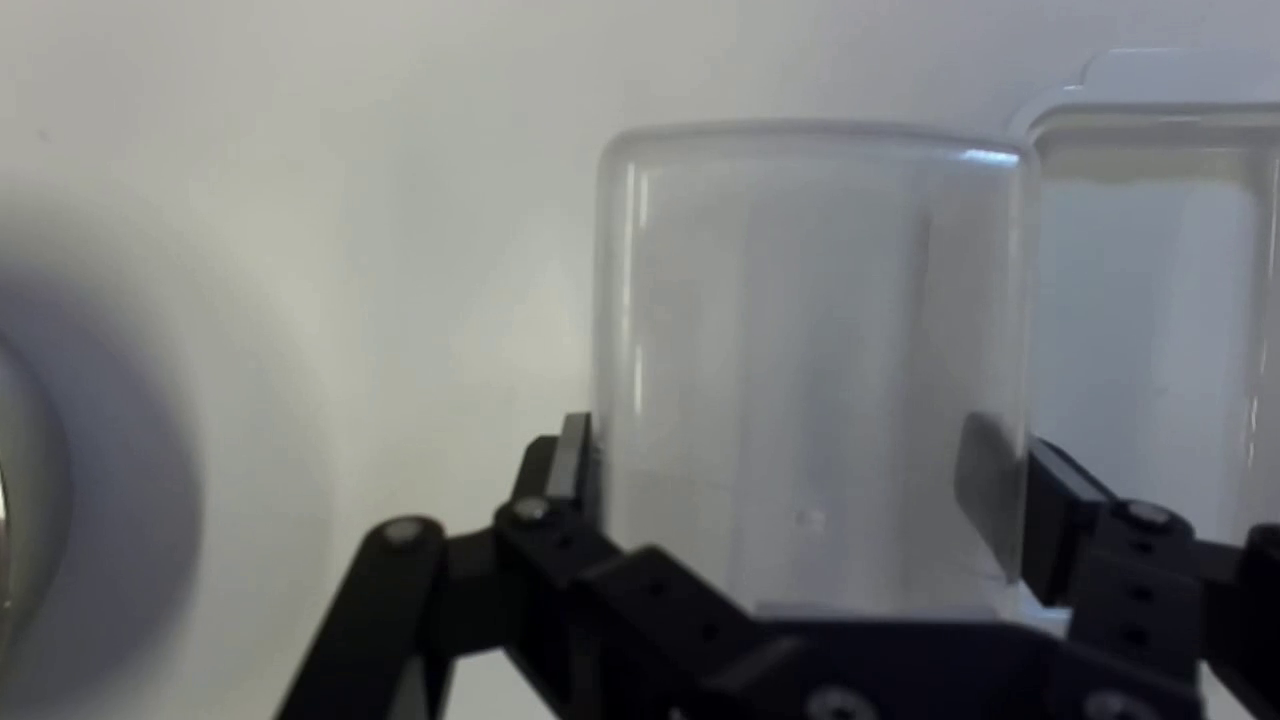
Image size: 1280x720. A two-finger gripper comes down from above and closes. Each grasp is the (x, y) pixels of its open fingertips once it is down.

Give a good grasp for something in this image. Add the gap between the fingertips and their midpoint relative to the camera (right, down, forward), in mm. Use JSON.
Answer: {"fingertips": [[955, 230], [1078, 77]], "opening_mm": 57, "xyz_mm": [115, -64, 227]}

